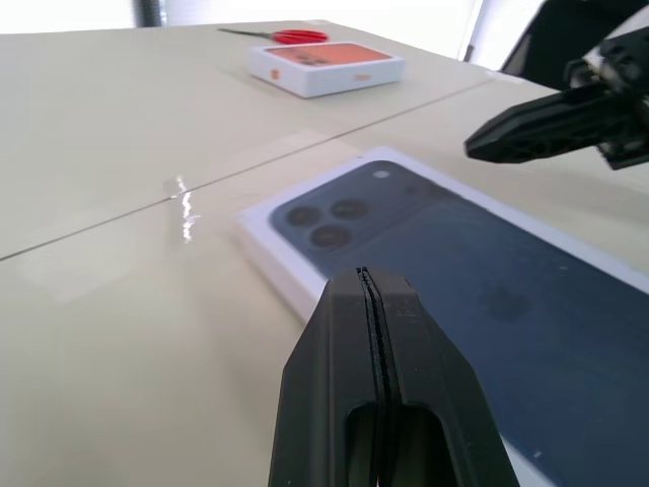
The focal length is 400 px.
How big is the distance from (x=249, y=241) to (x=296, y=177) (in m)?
0.11

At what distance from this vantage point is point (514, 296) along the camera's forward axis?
6.01 inches

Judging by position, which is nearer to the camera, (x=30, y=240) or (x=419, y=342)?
(x=419, y=342)

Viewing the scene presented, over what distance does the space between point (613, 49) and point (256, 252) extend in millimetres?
202

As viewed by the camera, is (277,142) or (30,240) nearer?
(30,240)

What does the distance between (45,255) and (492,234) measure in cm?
20.7

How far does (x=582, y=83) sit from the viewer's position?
0.21 metres

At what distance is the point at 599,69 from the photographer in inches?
8.09

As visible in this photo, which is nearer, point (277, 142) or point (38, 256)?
point (38, 256)

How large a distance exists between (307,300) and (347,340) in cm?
8.9

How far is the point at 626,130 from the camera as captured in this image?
0.681 ft

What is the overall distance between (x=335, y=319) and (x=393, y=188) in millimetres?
143

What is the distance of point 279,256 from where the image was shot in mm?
168

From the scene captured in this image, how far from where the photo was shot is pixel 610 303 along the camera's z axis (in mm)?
152

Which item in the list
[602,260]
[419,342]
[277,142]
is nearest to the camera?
[419,342]

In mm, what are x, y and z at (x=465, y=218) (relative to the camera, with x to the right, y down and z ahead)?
(66, -13, 189)

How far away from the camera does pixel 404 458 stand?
6.1cm

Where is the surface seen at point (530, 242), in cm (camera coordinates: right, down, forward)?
(9.2, -0.1, 17.7)

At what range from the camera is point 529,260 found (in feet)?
0.55

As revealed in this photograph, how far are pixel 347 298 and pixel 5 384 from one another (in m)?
0.13

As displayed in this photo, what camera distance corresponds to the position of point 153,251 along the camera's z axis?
0.642 feet

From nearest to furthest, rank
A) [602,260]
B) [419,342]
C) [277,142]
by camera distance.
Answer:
[419,342] < [602,260] < [277,142]

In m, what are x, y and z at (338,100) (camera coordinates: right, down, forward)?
(0.014, -0.153, 0.422)
